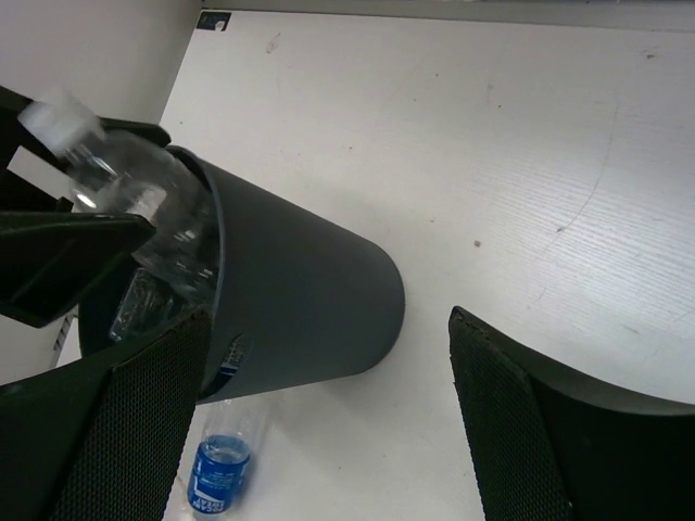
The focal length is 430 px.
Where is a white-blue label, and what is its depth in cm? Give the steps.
Location: (215, 482)
Edge pixels: (193, 468), (242, 482)
Span in pixels = sqrt((242 - 193)^2 + (482 - 468)^2) = 51 px
True span ≈ 6.2 cm
Depth = focal length * true span / span in pixels = 430 * 6.2 / 51 = 52.3 cm
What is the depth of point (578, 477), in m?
0.07
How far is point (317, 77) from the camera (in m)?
0.58
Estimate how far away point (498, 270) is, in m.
0.39
